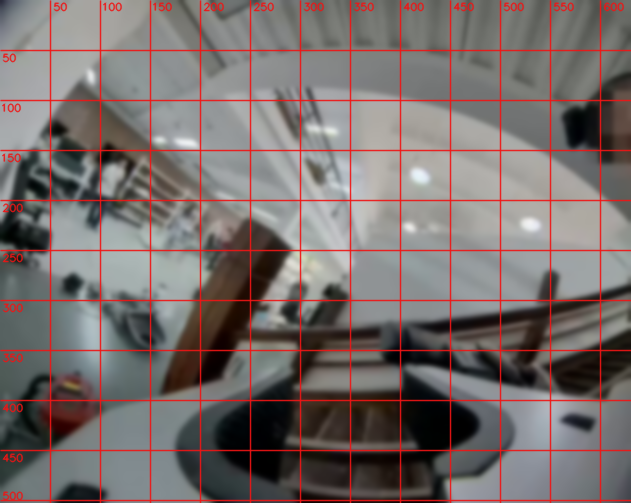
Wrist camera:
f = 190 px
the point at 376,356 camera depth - 5 feet
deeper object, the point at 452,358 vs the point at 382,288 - the point at 382,288
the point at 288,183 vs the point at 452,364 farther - the point at 288,183
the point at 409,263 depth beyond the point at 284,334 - 4 feet
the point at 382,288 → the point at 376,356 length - 2 feet
